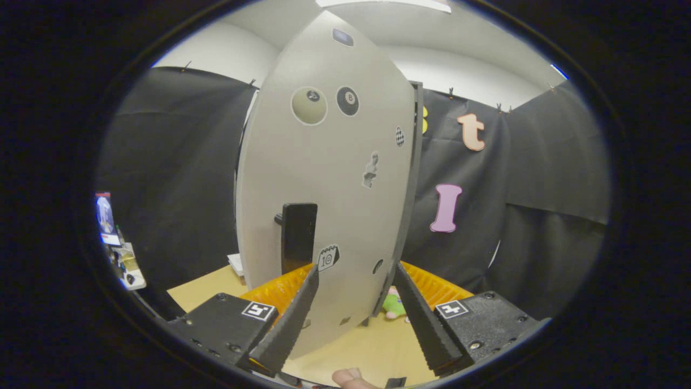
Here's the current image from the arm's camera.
- the point at 463,283 distance from lens (centimetres): 86.7
- farther object (the point at 400,172 | the point at 472,151): point at 472,151
- the point at 432,133 vs the point at 399,154 farther: point at 432,133
- Euclidean distance the point at 249,105 to the point at 463,283 (centimetres): 211.3
- the point at 249,105 vs the point at 381,319 farther: point at 249,105
